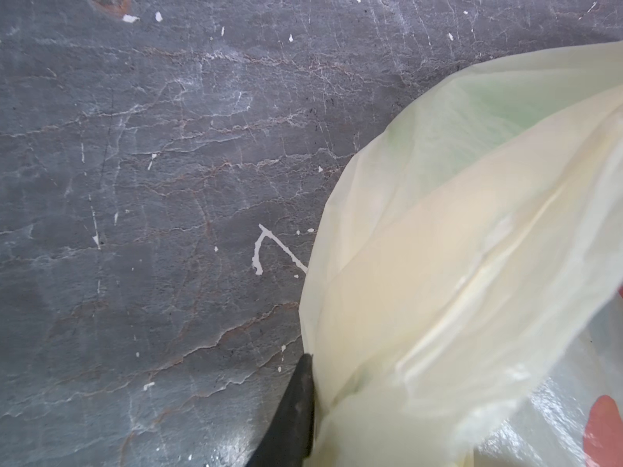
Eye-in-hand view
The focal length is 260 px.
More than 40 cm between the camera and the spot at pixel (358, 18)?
no
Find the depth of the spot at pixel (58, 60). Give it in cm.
14.6 cm
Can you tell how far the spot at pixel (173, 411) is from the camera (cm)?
13.4 cm
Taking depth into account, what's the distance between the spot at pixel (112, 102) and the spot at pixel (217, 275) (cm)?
10.4 cm
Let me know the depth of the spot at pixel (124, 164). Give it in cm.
14.4 cm
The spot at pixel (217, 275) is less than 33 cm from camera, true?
yes
